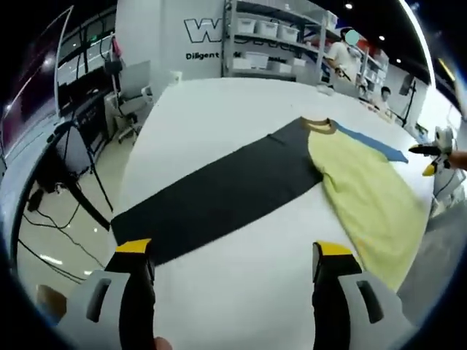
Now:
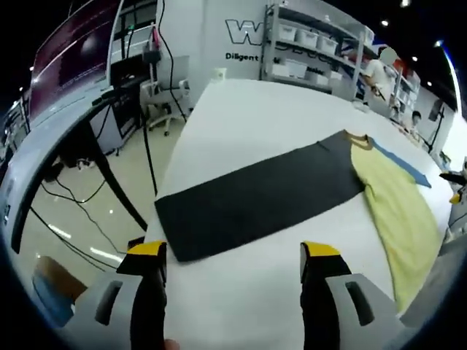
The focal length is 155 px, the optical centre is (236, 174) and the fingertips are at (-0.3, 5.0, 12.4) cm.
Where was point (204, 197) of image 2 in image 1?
[155, 208]
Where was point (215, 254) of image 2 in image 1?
[176, 258]
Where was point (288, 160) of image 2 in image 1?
[236, 158]
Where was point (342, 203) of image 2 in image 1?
[297, 196]
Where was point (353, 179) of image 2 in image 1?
[309, 169]
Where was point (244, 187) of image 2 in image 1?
[191, 193]
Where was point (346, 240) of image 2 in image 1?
[306, 237]
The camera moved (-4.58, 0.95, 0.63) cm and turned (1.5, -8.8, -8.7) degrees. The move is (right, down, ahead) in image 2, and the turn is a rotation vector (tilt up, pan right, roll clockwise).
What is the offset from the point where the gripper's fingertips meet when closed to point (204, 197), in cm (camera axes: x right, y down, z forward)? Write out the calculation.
In image 1: (155, 208)
Lens distortion: too large to triangulate
Depth ≈ 18.8 cm
Right of the camera = (x − centre x) × depth ÷ focal length = (204 − 236) × 18.8 ÷ 155 = -3.9 cm
Down from the camera = (y − centre y) × depth ÷ focal length = (197 − 174) × 18.8 ÷ 155 = 2.8 cm
From the fingertips = (right, down, depth) − fingertips = (-3.9, 2.8, 18.8) − (-0.3, 5.0, 12.4) = (-3.6, -2.2, 6.4) cm
If I closed now, would that point be between the fingertips? no
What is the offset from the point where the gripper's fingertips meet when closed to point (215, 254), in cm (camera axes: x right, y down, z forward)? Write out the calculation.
In image 1: (176, 258)
Lens distortion: too large to triangulate
Depth ≈ 13.8 cm
Right of the camera ≈ -2.1 cm
Down from the camera ≈ 7.9 cm
From the fingertips = (right, down, depth) − fingertips = (-2.1, 7.9, 13.8) − (-0.3, 5.0, 12.4) = (-1.8, 2.9, 1.4) cm
If I closed now, would that point be between the fingertips? no
